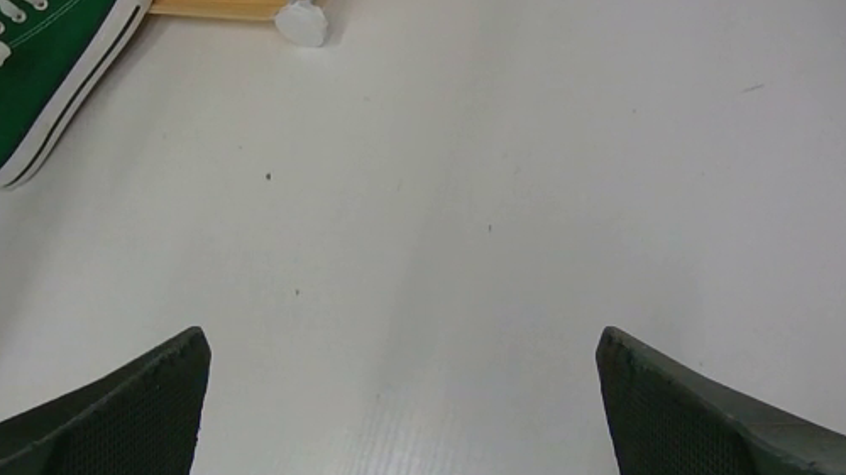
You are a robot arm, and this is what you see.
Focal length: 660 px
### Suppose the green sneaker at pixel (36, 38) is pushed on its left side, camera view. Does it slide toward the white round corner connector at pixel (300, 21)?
yes

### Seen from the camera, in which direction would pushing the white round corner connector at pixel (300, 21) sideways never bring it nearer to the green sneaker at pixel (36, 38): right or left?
right

